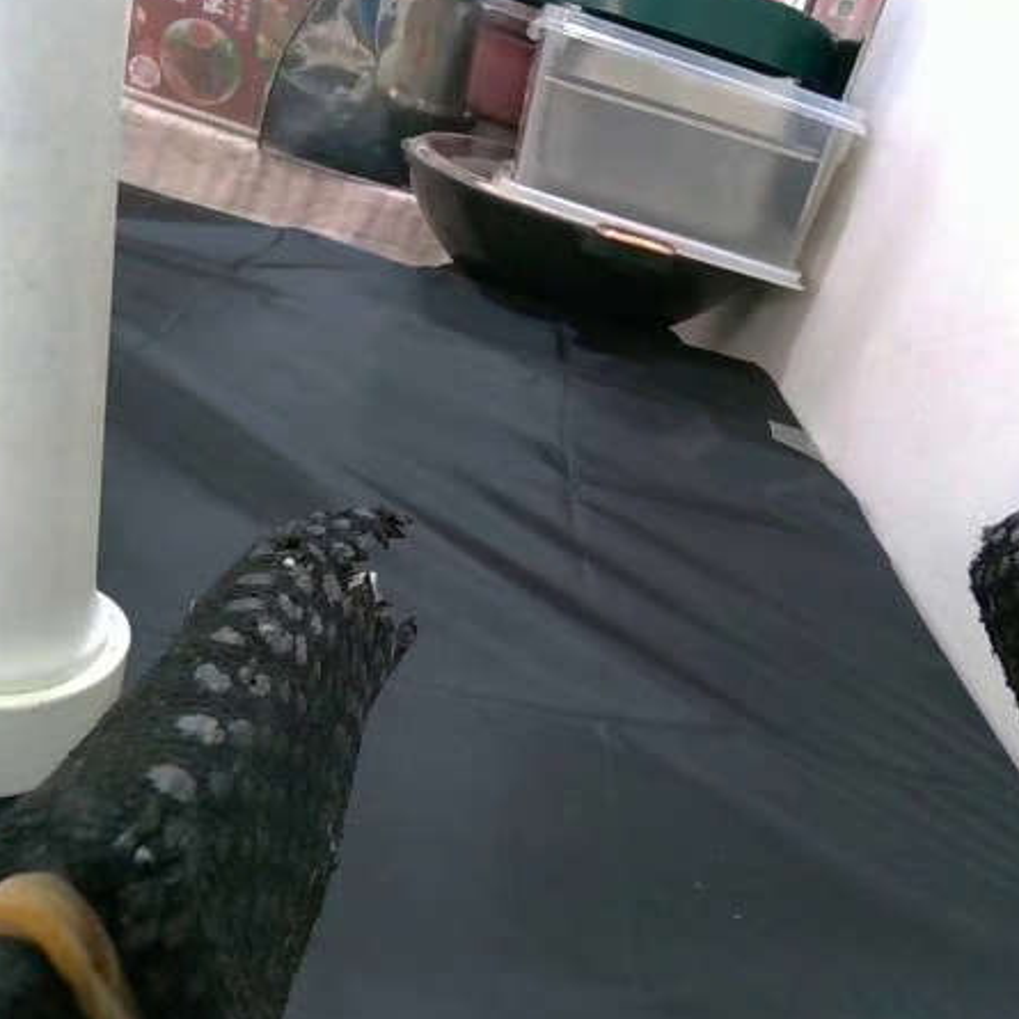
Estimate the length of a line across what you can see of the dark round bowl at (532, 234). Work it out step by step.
Real size ≈ 30.1 cm
Edge pixels: (410, 166), (684, 319)
Size in the image = √((684 - 410)² + (319 - 166)²) = 314 px
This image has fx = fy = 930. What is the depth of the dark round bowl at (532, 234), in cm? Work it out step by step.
Distance = focal length · real size / size in the image = 930 · 30.1 / 314 = 89.1 cm
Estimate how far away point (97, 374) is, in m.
0.220
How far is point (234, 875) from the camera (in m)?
0.061
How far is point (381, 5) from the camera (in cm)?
106.6
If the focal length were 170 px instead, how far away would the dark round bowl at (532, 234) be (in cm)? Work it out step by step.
Distance = focal length · real size / size in the image = 170 · 30.1 / 314 = 16.3 cm
